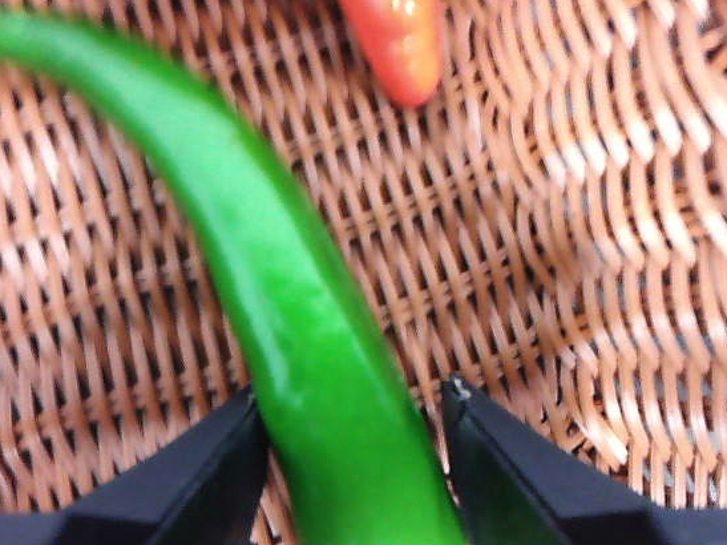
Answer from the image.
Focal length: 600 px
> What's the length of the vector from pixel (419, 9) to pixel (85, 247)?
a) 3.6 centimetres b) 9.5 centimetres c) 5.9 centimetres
b
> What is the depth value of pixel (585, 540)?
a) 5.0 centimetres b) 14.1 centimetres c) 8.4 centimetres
c
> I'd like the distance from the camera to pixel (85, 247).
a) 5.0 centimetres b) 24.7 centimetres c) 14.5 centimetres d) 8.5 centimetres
c
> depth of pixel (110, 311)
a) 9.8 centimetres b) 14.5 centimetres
b
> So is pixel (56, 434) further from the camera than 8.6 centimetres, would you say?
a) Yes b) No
a
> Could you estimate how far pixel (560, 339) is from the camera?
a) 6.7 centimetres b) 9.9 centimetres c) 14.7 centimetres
c
